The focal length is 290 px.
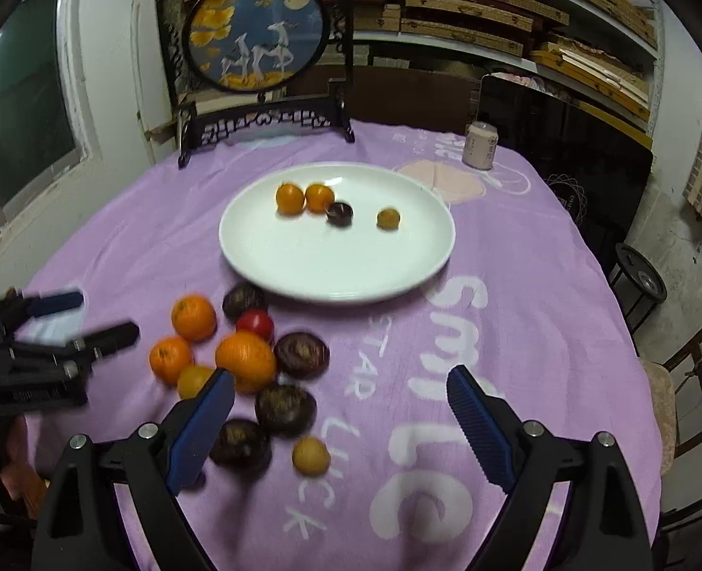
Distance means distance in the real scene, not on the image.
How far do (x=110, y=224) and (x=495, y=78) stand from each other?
4.230ft

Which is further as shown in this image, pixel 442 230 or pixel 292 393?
pixel 442 230

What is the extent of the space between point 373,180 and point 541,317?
0.278 meters

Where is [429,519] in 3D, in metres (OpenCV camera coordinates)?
(0.050, 0.145, 0.131)

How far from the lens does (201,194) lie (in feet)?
1.315

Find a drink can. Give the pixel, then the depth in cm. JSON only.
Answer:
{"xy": [479, 146], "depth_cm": 47.6}

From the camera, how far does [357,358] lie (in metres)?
0.222

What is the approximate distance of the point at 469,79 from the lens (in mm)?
911

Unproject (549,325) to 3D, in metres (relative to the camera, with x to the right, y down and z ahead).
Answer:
(0.200, 0.039, 0.239)

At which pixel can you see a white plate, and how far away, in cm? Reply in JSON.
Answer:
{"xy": [272, 262], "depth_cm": 28.7}

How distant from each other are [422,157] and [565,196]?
3.202 ft

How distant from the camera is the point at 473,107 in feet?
3.231

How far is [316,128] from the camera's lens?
1.996 feet

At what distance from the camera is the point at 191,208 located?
37.0cm

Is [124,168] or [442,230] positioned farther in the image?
[124,168]

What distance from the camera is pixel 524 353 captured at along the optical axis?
219 mm

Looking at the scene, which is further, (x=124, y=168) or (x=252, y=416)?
(x=124, y=168)

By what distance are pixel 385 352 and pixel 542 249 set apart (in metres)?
0.265

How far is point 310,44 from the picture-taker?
44.7 cm
